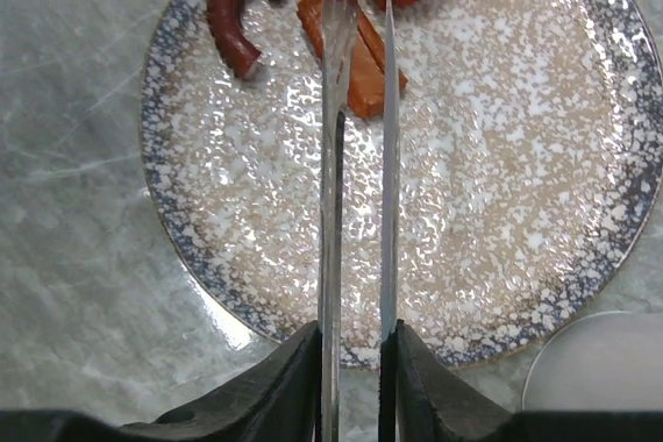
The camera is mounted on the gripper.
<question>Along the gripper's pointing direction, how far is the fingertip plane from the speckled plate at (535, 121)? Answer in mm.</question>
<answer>About 145 mm</answer>
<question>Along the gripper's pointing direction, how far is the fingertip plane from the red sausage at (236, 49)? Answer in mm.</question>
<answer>About 159 mm</answer>
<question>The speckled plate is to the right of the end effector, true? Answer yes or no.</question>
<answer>Yes</answer>
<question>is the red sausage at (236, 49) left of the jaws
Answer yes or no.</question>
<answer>Yes</answer>
